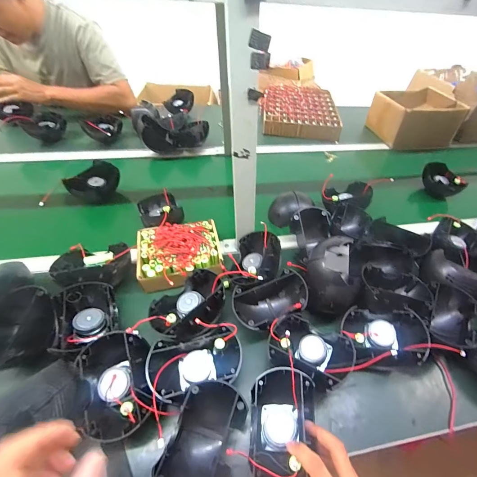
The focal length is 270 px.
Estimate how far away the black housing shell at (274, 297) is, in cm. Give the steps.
Opposite edges: (235, 315), (307, 288)
Real size ≈ 14.3 cm
Size in pixels = √((307 − 235)² + (315 − 288)²) = 77 px
Distance from the camera = focal length × real size ÷ size in pixels = 270 × 14.3 ÷ 77 = 50.1 cm
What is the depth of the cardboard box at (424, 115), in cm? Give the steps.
Opposite edges: (365, 121), (469, 112)
Real size ≈ 41.6 cm
Size in pixels = √((469 − 365)² + (121 − 112)²) = 104 px
Distance from the camera = focal length × real size ÷ size in pixels = 270 × 41.6 ÷ 104 = 108.0 cm
